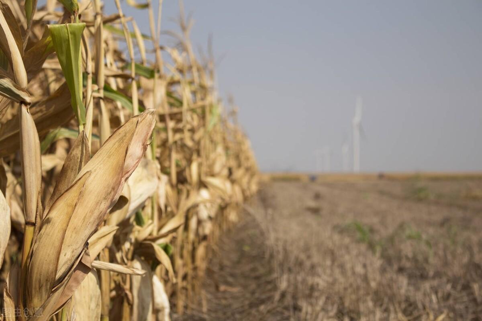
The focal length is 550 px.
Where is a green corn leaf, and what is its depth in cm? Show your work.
Location: (70, 61)
Endpoints: (76, 1), (81, 123)
Size in the image = √((81 - 76)² + (123 - 1)²) = 122 px
Physical size ≈ 15.0 cm
Distance = focal length × physical size / size in the image = 550 × 15.0 / 122 = 67.6 cm
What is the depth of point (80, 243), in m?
0.643
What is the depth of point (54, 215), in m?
0.638
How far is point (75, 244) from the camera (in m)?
0.642
